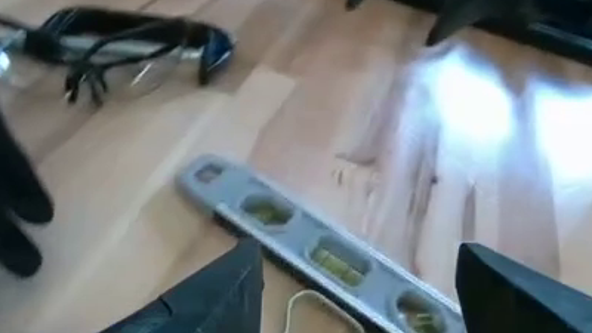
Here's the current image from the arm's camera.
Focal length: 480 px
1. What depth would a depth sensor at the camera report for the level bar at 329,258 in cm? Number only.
27.3
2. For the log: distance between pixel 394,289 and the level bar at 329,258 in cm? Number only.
4.0
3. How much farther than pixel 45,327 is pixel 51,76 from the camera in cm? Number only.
12.9
